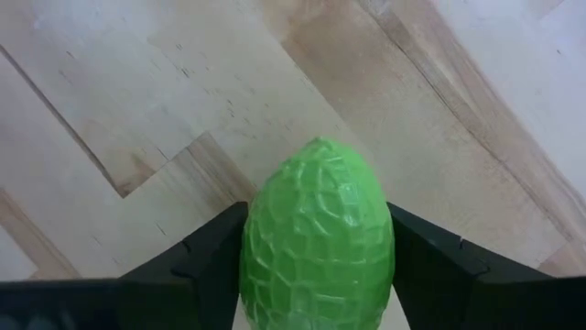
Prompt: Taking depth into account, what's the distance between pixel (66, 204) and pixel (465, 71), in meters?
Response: 0.171 m

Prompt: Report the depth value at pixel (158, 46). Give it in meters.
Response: 0.120 m

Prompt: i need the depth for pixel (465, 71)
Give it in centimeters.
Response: 12.1 cm

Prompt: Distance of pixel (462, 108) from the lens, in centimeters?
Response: 12.1 cm

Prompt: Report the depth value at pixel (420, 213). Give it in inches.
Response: 4.8 in

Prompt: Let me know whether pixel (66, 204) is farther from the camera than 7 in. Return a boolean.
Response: false

